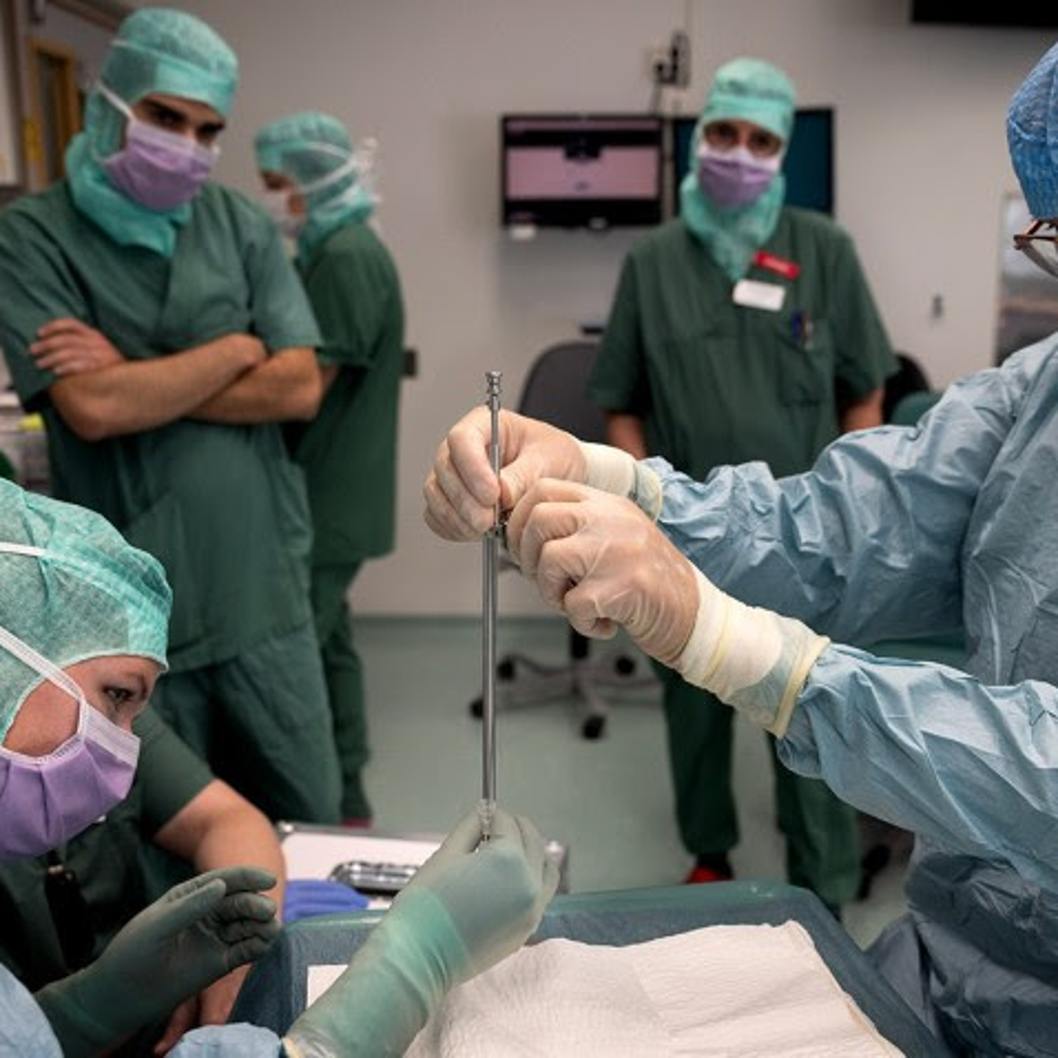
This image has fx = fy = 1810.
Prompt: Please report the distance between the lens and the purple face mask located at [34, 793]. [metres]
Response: 1.32 m

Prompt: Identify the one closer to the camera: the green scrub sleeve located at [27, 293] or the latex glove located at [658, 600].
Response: the latex glove

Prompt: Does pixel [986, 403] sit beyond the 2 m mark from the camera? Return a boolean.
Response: false

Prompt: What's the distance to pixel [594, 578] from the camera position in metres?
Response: 1.26 m

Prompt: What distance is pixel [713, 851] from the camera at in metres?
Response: 2.91 m

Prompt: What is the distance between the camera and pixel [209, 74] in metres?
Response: 2.27 m

